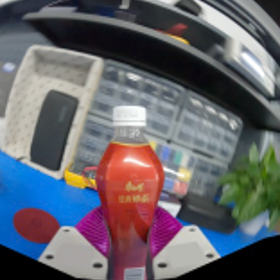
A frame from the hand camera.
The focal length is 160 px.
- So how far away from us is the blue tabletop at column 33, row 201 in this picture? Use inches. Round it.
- 10 in
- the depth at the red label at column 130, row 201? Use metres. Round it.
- 0.09 m
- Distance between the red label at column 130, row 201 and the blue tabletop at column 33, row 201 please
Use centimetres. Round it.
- 27 cm
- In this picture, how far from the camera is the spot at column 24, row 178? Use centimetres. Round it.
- 30 cm
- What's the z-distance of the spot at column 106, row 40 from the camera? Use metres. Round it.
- 0.44 m
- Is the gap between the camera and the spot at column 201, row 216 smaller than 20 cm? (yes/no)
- No
